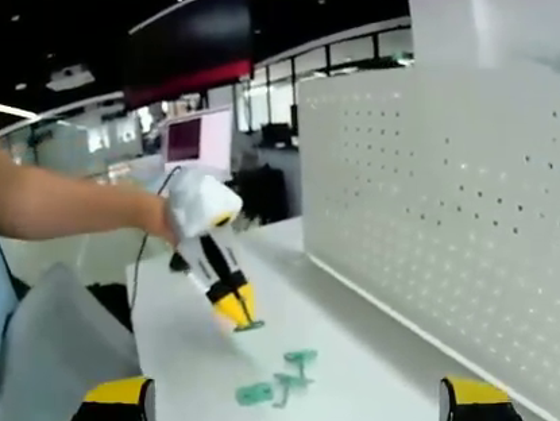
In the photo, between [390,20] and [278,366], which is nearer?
[278,366]

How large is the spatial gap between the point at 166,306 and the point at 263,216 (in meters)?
2.474

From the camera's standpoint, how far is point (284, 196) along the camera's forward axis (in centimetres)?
284.2

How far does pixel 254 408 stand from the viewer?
0.274m

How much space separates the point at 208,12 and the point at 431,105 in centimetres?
74.3

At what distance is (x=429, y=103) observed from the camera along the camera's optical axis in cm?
29.3

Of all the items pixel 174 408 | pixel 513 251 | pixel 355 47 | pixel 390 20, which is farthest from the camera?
pixel 355 47

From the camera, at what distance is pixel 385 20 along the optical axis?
10.324 ft

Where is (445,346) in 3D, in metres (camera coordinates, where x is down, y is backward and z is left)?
(0.186, -0.321, -0.235)

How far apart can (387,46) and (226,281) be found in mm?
4183

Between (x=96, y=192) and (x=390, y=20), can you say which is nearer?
(x=96, y=192)

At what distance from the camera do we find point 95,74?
396.6 cm

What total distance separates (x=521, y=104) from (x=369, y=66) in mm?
4240

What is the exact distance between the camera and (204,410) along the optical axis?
0.269 metres

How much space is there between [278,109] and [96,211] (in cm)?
531.3

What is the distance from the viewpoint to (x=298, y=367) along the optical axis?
0.332 m

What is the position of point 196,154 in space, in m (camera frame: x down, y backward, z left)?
(-0.203, -0.976, 0.296)

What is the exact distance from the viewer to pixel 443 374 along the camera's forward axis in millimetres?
283

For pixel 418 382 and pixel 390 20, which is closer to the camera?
pixel 418 382

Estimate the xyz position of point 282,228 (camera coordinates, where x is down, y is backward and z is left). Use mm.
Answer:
(50, -788, -7)

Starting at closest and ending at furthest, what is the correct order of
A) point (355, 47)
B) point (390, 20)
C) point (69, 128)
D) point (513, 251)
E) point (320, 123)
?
point (513, 251) → point (320, 123) → point (390, 20) → point (355, 47) → point (69, 128)

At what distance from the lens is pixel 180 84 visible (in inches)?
32.11

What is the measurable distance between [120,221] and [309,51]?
5.185 meters
